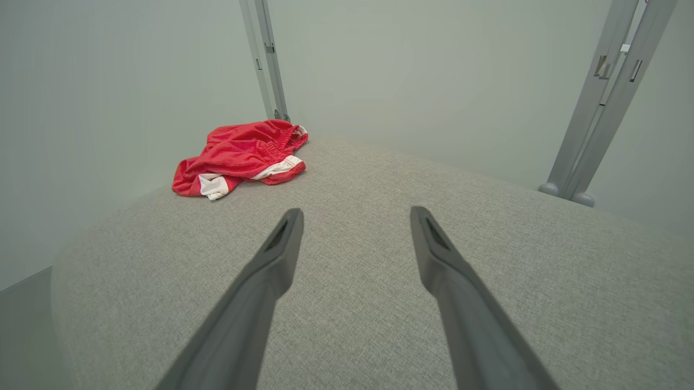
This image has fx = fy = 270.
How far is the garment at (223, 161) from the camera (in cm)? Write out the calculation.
True span ≈ 23.0 cm
Opposite edges: (175, 174), (306, 141)
Span in pixels = sqrt((306 - 175)^2 + (174 - 141)^2) = 135 px
Depth = focal length * true span / span in pixels = 270 * 23.0 / 135 = 46.0 cm
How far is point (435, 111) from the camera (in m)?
0.696
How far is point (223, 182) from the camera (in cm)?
39.5
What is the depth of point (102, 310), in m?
0.259
